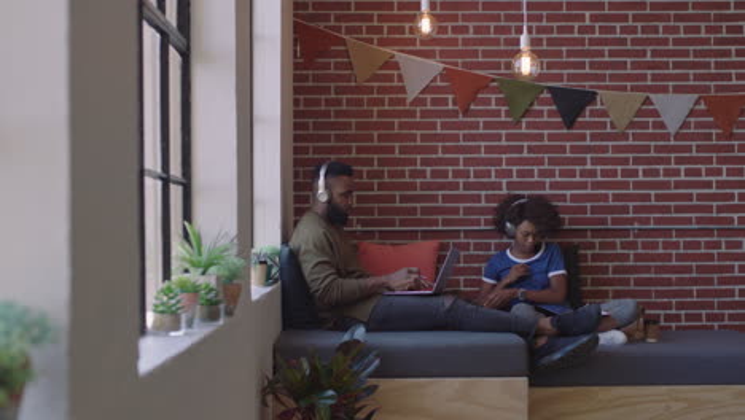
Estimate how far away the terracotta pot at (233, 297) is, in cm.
281.4
